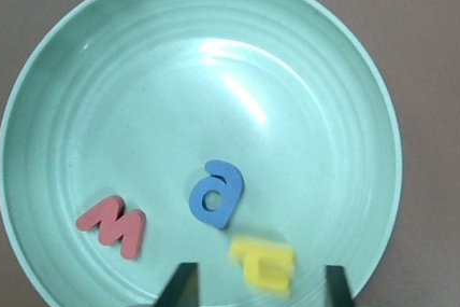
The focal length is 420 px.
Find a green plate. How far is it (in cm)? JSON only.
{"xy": [184, 67], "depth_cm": 22.9}
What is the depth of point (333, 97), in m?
0.23
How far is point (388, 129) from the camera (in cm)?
20.8
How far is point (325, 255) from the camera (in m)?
0.22
